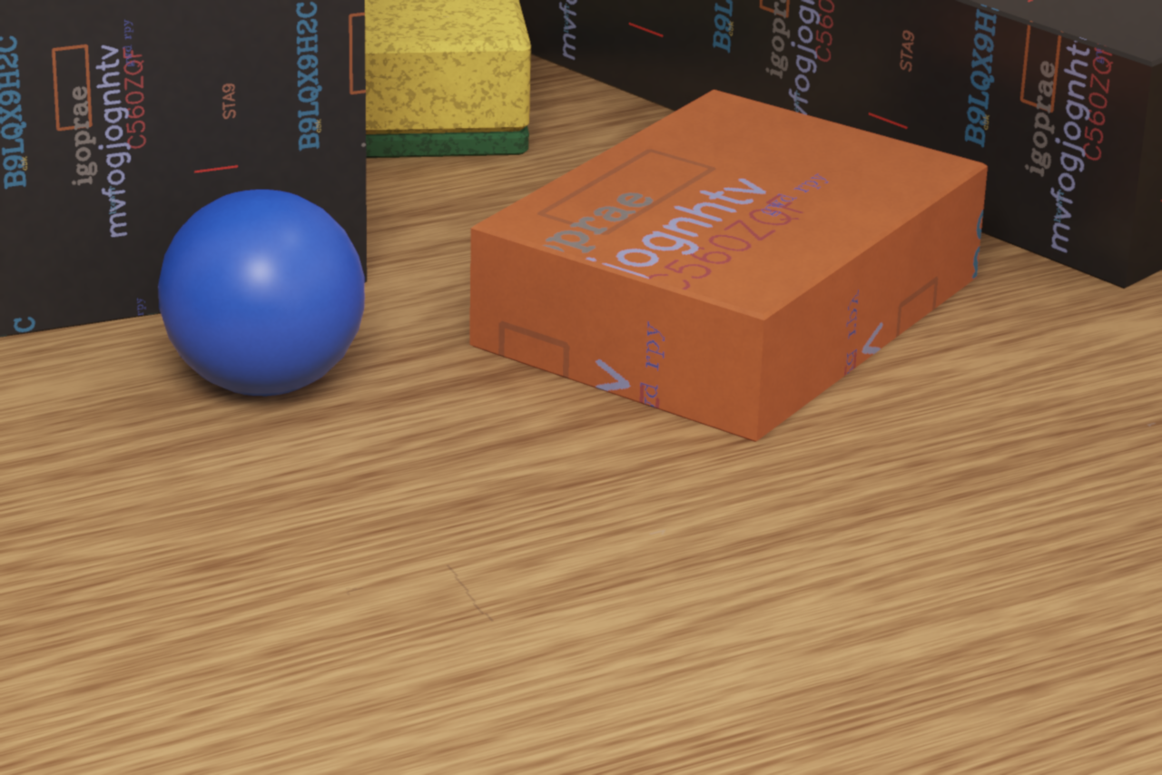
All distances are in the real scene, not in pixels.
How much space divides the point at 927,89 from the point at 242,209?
183 mm

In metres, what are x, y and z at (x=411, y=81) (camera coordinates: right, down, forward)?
(-0.041, -0.075, 0.740)

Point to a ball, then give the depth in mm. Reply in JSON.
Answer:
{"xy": [261, 292], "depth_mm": 611}

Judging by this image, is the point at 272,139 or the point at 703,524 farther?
the point at 272,139

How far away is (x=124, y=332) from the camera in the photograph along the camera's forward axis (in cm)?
66.2

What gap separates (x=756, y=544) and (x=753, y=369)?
0.145 ft

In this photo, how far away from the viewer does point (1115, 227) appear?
2.261 feet

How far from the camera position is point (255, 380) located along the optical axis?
0.621 metres

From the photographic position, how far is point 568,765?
1.709 ft

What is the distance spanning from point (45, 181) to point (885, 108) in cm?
20.5

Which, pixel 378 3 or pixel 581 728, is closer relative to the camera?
pixel 581 728

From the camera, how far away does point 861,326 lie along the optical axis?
25.62 inches

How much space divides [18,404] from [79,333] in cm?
3.4

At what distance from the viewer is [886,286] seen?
655 mm

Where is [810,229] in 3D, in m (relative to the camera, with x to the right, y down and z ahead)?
(0.049, -0.034, 0.648)

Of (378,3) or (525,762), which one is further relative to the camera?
(378,3)

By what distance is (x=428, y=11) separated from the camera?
75.6 centimetres

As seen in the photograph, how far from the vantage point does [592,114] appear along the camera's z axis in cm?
77.7
